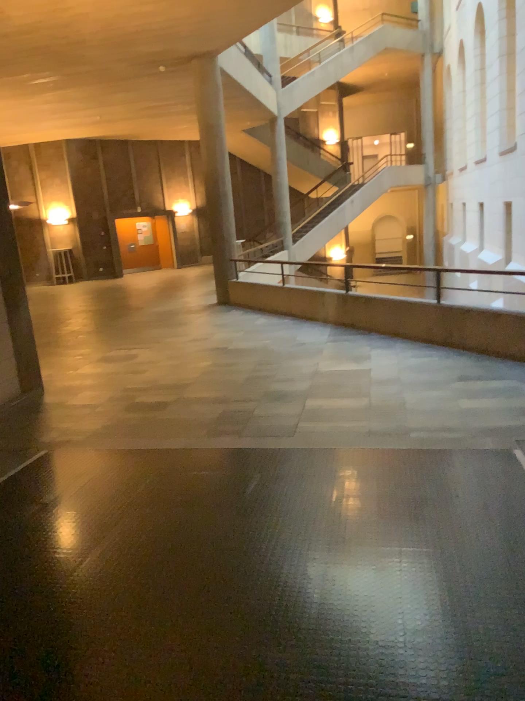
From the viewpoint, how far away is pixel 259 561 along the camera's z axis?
2791 mm

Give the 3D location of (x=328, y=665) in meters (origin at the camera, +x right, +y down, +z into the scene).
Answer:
(0.24, 1.16, 2.07)

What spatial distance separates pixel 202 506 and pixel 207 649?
1.25m

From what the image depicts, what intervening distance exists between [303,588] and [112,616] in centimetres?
83

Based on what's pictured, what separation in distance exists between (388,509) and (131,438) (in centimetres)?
239

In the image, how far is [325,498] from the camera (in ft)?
11.3

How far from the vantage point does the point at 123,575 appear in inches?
108

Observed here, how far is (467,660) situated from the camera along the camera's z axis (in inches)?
80.8

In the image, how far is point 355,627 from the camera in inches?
89.1

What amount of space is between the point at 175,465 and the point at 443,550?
6.64 ft

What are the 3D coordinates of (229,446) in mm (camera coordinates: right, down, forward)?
(-249, 813, 4516)

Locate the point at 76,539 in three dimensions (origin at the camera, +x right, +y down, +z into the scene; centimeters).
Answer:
(-101, 107, 313)

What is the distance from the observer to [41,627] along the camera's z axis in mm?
2424

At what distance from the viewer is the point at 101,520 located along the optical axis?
3.34 metres

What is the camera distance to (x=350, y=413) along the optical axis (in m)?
4.95

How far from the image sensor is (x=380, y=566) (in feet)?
8.77
